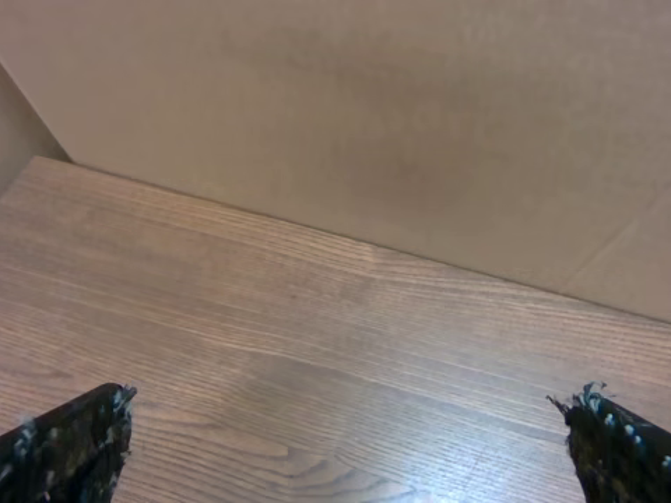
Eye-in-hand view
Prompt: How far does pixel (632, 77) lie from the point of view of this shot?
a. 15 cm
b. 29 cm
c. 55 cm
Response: b

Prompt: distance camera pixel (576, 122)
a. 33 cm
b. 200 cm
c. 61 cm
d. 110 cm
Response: a

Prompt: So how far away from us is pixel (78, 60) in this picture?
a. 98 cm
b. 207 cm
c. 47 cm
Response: c

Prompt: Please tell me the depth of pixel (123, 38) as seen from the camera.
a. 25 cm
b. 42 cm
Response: b

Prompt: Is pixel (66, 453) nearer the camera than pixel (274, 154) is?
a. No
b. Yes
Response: b

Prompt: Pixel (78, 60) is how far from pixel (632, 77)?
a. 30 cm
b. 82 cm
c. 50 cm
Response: c

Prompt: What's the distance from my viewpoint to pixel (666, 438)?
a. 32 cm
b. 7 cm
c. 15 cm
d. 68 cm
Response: b

